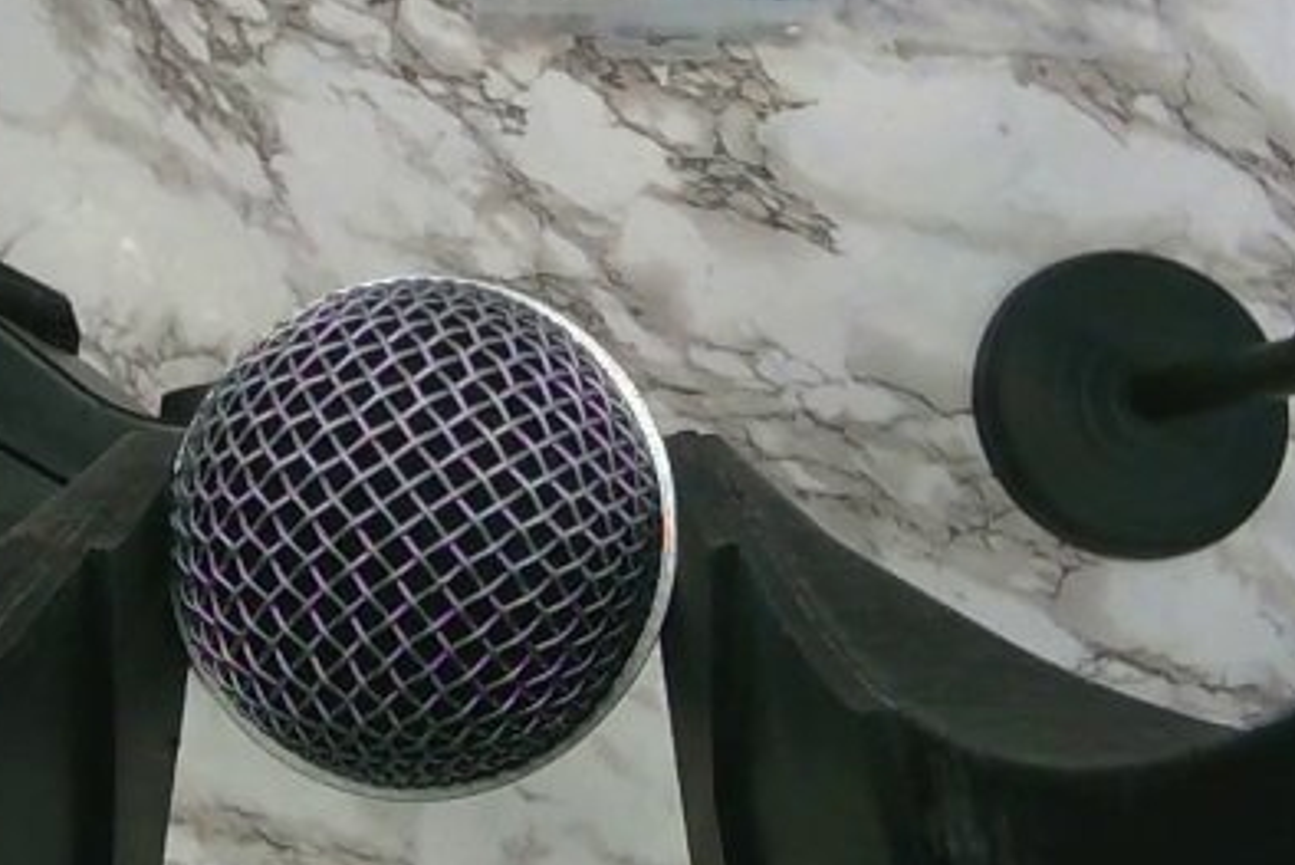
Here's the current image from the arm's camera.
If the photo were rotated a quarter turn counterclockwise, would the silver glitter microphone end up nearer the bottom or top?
Bottom
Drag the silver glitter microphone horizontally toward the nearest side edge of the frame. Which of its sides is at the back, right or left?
Right
